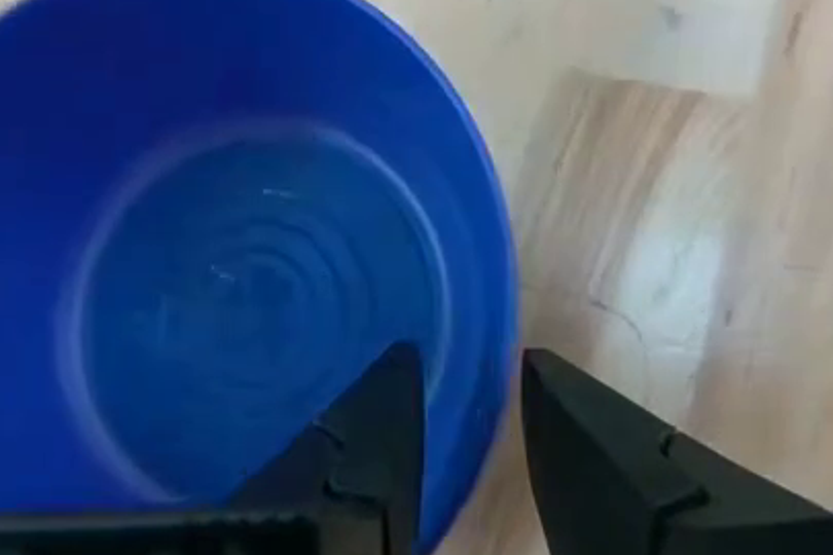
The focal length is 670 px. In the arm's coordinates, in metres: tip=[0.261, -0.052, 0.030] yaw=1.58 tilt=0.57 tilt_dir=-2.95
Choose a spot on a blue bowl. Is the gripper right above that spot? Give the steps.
Blue bowl: at (179, 208)
Going straight down, the gripper lands at: (483, 382)
Error right in the image ~ -0.069 m
Error up in the image ~ 0.040 m
Image right, in the arm's axes = (cos(yaw), sin(yaw)) = (cos(1.58), sin(1.58)) = (-0.009, 1.000)
Image up, in the arm's axes = (-sin(yaw), cos(yaw)) = (-1.000, -0.009)
Move = error right * image right + error up * image up = -0.069 * (-0.009, 1.000) + 0.040 * (-1.000, -0.009) = (-0.039, -0.069) m
New position = tip + move = (0.261, -0.052) + (-0.039, -0.069) = (0.222, -0.121) m
Length of the move = sqrt((-0.039)**2 + (-0.069)**2) = 0.079 m
Lined up (within 0.02 m)? 0.079 >= 0.02, so no
